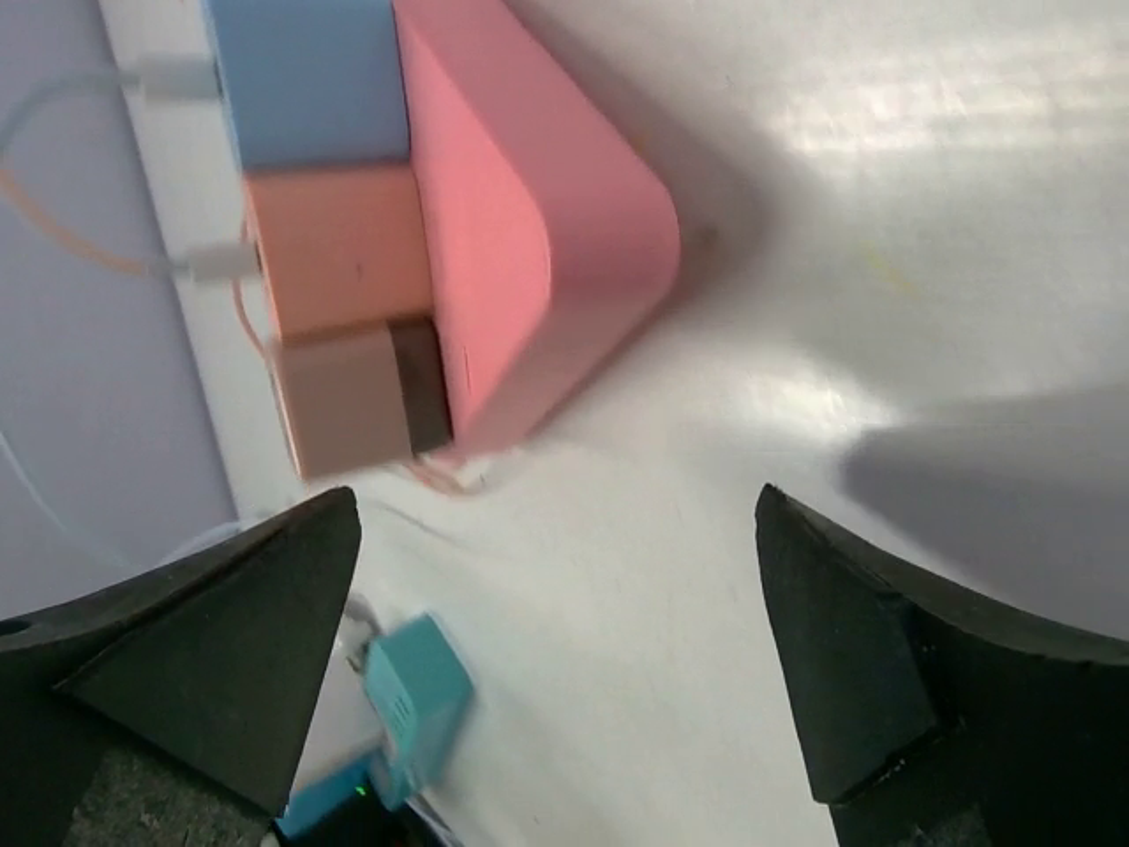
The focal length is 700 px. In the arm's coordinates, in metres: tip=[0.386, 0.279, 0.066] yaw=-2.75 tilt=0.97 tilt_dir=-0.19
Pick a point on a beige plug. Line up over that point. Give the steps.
Beige plug: at (344, 403)
Going straight down, the gripper lands at: (710, 443)
Gap right in the picture ≈ -0.073 m
Gap up in the picture ≈ 0.005 m
Picture right, in the arm's axes = (cos(yaw), sin(yaw)) = (cos(-2.75), sin(-2.75)) = (-0.924, -0.382)
Picture up, in the arm's axes = (-sin(yaw), cos(yaw)) = (0.382, -0.924)
Move = gap right × picture right + gap up × picture up = -0.073 × (-0.924, -0.382) + 0.005 × (0.382, -0.924) = (0.069, 0.023) m
New position = tip + move = (0.386, 0.279) + (0.069, 0.023) = (0.455, 0.302) m
Length of the move = √(0.069² + 0.023²) = 0.073 m
Lined up already (within 0.02 m)? 0.073 ≥ 0.02, so no
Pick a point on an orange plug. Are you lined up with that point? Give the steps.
Orange plug: at (336, 247)
Going straight down, the gripper lands at: (710, 443)
Gap right in the picture ≈ -0.075 m
Gap up in the picture ≈ 0.046 m
Picture right, in the arm's axes = (cos(yaw), sin(yaw)) = (cos(-2.75), sin(-2.75)) = (-0.924, -0.382)
Picture up, in the arm's axes = (-sin(yaw), cos(yaw)) = (0.382, -0.924)
Move = gap right × picture right + gap up × picture up = -0.075 × (-0.924, -0.382) + 0.046 × (0.382, -0.924) = (0.087, -0.014) m
New position = tip + move = (0.386, 0.279) + (0.087, -0.014) = (0.473, 0.265) m
Length of the move = √(0.087² + (-0.014)²) = 0.088 m
Lined up (within 0.02 m)? 0.088 ≥ 0.02, so no
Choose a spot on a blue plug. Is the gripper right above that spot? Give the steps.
Blue plug: at (300, 80)
Going straight down, the gripper lands at: (710, 443)
Gap right in the picture ≈ -0.082 m
Gap up in the picture ≈ 0.086 m
Picture right, in the arm's axes = (cos(yaw), sin(yaw)) = (cos(-2.75), sin(-2.75)) = (-0.924, -0.382)
Picture up, in the arm's axes = (-sin(yaw), cos(yaw)) = (0.382, -0.924)
Move = gap right × picture right + gap up × picture up = -0.082 × (-0.924, -0.382) + 0.086 × (0.382, -0.924) = (0.109, -0.048) m
New position = tip + move = (0.386, 0.279) + (0.109, -0.048) = (0.495, 0.231) m
Length of the move = √(0.109² + (-0.048)²) = 0.119 m
Lined up (within 0.02 m)? 0.119 ≥ 0.02, so no
